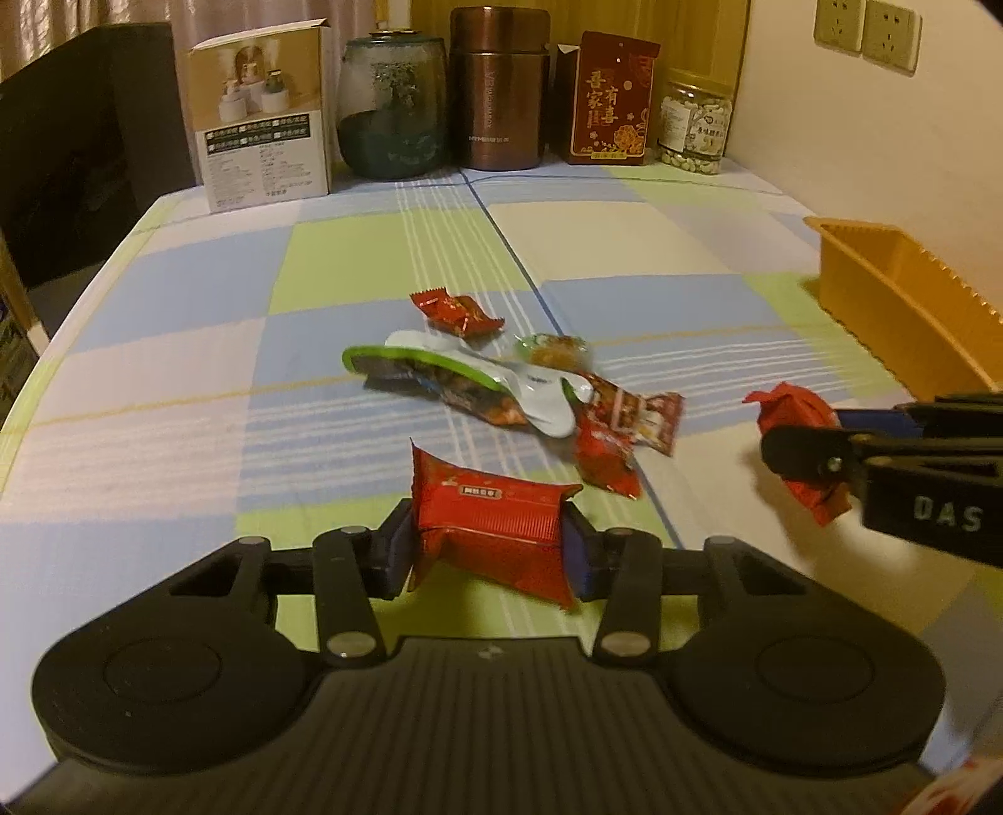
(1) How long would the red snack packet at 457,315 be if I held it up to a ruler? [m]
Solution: 0.055 m
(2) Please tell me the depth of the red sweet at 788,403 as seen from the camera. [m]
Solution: 0.155 m
